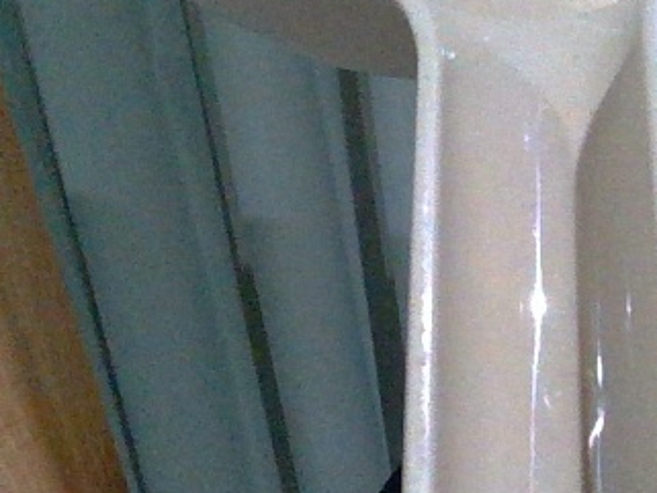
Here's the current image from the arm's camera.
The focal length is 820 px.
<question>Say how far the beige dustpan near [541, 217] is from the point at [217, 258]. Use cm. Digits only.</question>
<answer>74.5</answer>
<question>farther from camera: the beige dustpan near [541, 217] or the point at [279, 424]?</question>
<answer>point at [279, 424]</answer>
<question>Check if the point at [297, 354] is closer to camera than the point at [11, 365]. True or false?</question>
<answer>False.</answer>
